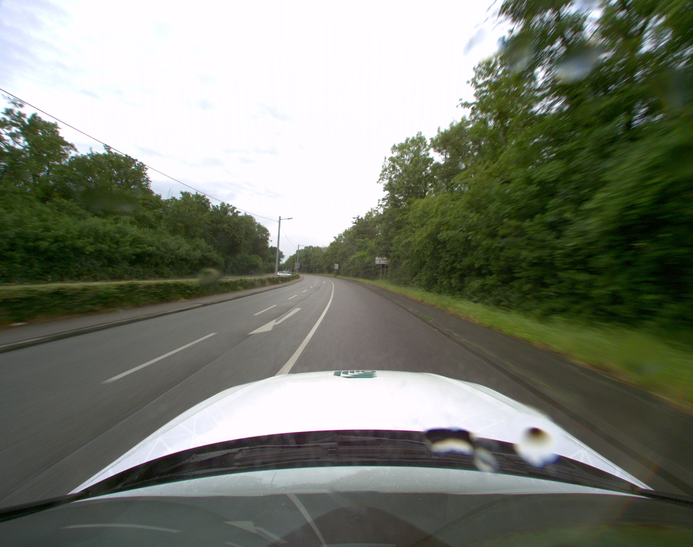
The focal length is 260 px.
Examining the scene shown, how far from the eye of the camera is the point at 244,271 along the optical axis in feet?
242

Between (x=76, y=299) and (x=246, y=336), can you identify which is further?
(x=76, y=299)

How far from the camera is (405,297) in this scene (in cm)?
1517

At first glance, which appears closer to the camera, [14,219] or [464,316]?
[464,316]

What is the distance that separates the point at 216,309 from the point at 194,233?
156ft

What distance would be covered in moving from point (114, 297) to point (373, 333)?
945 centimetres

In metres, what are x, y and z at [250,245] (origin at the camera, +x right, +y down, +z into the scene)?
(-30.89, -7.92, 79.09)

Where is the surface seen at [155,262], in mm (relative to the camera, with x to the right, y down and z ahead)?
(-25460, -1179, 33668)

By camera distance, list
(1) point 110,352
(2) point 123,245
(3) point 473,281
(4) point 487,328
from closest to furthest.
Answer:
(1) point 110,352
(4) point 487,328
(3) point 473,281
(2) point 123,245

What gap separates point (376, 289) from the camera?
22.5 m

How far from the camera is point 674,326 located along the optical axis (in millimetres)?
4887

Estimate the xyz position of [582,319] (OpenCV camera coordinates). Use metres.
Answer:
(6.01, 1.23, 6.74)

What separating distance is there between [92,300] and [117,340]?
4007mm

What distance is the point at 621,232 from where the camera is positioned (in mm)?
5317

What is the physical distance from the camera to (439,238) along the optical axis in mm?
13849

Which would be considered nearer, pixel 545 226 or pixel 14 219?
pixel 545 226

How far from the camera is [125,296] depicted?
968 centimetres

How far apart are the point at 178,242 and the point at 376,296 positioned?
120 ft

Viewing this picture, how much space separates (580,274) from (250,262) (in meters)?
74.4

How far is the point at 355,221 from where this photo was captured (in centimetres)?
5380

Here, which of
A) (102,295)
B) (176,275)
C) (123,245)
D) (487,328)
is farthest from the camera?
(176,275)

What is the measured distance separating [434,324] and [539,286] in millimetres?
4226

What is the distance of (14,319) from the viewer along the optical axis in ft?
21.0
